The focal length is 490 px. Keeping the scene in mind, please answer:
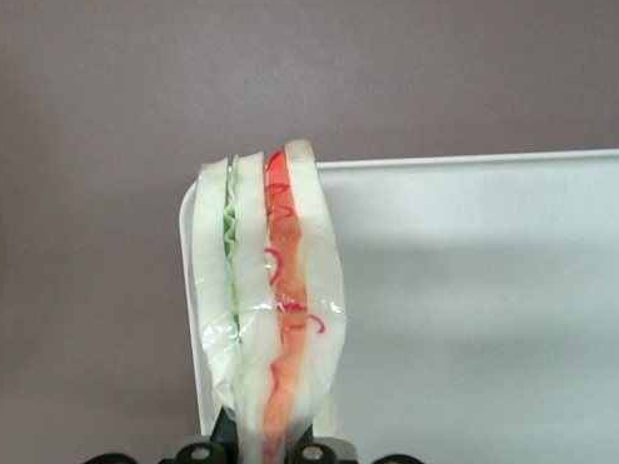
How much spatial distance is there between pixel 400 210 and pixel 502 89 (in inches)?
3.52

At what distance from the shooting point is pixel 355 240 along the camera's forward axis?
29.9 centimetres

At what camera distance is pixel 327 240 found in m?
0.156

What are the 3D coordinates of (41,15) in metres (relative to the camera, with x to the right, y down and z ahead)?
(-0.160, -0.129, 0.296)

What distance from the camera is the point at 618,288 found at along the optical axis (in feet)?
0.962

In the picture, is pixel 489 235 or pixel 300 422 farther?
pixel 489 235

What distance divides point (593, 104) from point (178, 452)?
28.5cm

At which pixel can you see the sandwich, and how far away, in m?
[266, 317], 0.139 m

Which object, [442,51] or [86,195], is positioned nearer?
[442,51]

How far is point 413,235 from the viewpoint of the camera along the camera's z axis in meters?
0.297

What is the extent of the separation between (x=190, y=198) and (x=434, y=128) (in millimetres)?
154

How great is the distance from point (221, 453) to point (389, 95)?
230mm

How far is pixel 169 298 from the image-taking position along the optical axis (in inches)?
12.48

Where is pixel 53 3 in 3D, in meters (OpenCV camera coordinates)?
(-0.153, -0.136, 0.295)

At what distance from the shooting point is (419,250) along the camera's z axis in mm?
298

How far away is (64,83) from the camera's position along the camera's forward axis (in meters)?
0.301

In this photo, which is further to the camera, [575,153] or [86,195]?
[86,195]

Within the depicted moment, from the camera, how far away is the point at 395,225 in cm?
29.6
